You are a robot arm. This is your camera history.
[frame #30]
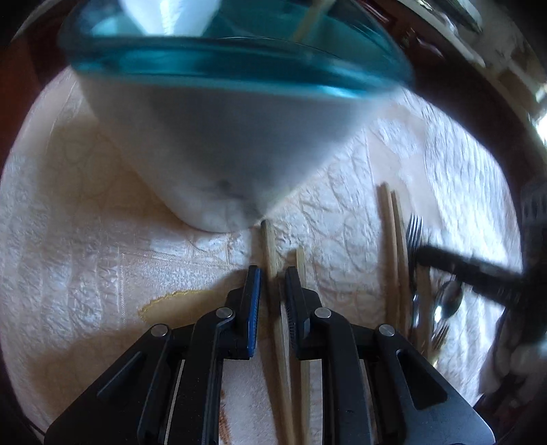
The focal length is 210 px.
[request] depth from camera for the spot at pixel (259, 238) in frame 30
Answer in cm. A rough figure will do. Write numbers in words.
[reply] fourteen centimetres
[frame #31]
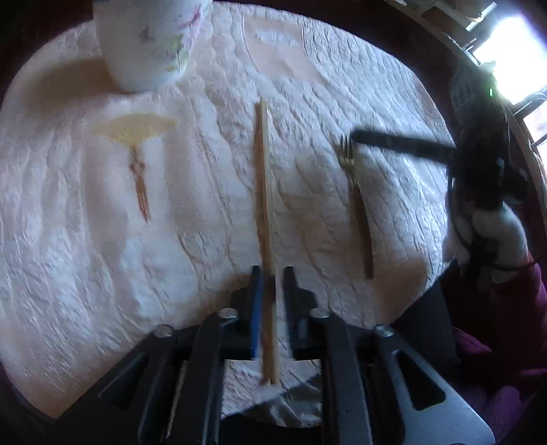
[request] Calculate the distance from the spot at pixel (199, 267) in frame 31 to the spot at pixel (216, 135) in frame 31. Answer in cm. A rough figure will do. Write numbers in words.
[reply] eleven centimetres
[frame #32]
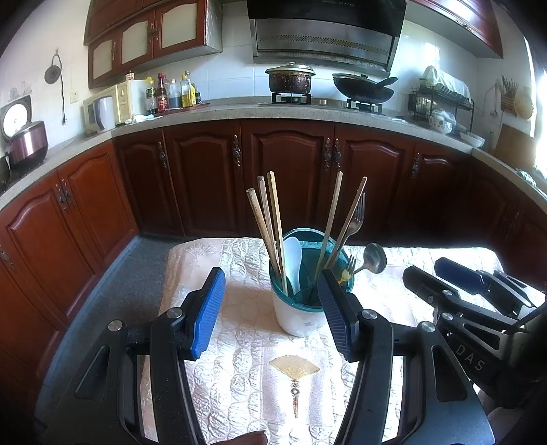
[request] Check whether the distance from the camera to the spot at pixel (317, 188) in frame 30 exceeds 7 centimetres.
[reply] yes
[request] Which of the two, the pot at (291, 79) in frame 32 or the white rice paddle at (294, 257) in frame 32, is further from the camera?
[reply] the pot
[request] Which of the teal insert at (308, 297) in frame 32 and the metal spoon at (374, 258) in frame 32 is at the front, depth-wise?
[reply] the metal spoon
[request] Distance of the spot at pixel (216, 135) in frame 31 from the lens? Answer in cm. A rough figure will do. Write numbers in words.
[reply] sixteen centimetres
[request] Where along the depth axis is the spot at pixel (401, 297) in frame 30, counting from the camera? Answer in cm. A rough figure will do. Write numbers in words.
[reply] thirteen centimetres
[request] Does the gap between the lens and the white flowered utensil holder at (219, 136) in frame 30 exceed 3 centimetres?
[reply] yes
